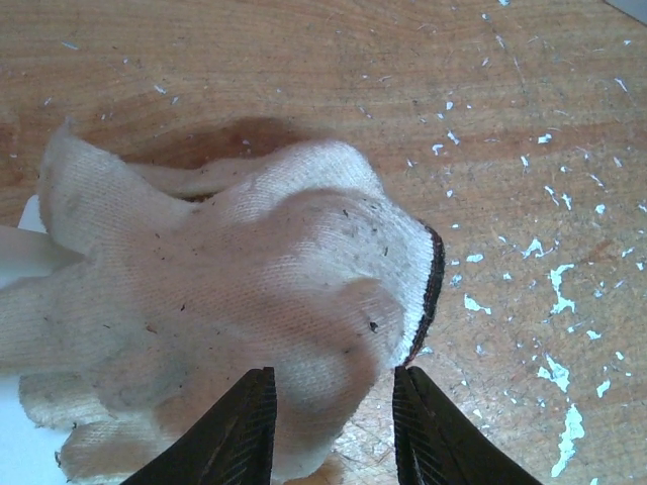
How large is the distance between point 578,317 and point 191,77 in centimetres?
22.3

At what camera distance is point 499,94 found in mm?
203

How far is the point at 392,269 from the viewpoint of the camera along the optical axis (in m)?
0.146

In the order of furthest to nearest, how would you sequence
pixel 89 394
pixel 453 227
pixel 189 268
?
pixel 453 227 > pixel 89 394 > pixel 189 268

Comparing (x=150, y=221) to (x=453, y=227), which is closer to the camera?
(x=150, y=221)

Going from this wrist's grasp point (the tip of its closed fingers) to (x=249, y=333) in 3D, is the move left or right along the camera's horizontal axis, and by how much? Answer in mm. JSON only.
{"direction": "left", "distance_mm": 22}

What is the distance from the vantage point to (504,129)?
20.2cm

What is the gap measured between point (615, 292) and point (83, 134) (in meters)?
0.269

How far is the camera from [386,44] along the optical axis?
0.192m

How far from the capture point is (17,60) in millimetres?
158

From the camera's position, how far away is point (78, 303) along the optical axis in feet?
0.356

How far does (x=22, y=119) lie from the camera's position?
157 millimetres

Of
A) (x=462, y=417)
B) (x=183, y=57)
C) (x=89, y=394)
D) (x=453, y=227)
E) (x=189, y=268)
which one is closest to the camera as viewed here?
(x=462, y=417)

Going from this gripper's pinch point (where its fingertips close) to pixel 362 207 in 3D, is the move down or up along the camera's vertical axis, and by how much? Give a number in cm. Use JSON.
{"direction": "up", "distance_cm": 4.7}

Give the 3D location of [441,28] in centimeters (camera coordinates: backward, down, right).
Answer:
(-19.8, -11.1, 5.6)

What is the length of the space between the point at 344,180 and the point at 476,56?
118 mm

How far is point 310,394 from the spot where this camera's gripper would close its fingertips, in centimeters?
0.9

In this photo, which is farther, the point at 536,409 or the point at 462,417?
the point at 536,409

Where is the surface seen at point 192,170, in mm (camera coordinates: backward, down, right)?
(-158, -31, -55)

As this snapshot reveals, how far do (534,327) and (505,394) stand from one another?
0.119ft

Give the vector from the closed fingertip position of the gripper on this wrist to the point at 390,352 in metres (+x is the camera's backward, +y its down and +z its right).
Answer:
(-0.010, -0.006, 0.015)

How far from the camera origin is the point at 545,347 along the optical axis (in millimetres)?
199

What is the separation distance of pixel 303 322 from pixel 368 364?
2.0 centimetres

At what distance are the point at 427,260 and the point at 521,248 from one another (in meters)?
0.059

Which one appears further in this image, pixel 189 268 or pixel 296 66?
pixel 296 66

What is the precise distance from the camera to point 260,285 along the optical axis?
106 mm

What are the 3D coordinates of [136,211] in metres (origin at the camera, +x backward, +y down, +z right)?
(-0.113, -0.010, -0.055)
